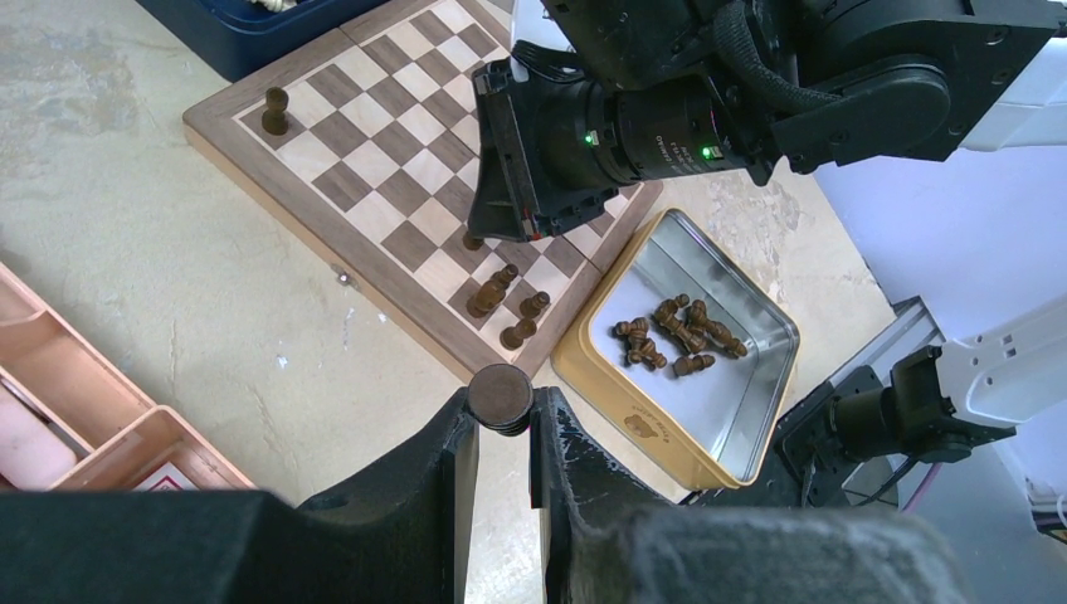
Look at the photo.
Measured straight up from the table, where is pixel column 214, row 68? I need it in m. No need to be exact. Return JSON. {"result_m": 0.00}
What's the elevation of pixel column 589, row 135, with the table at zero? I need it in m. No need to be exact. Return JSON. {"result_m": 0.19}
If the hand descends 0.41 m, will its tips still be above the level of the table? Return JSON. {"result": false}
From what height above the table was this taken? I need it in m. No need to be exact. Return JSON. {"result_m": 0.36}
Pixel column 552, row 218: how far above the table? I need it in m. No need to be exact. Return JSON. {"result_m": 0.14}
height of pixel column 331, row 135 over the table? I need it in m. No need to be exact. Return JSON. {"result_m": 0.03}
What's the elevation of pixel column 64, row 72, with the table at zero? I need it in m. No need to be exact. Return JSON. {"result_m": 0.00}
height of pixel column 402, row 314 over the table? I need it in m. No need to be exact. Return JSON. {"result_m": 0.02}
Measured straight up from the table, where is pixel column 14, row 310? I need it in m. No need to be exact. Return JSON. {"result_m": 0.03}
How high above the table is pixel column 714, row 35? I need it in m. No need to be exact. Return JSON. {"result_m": 0.27}
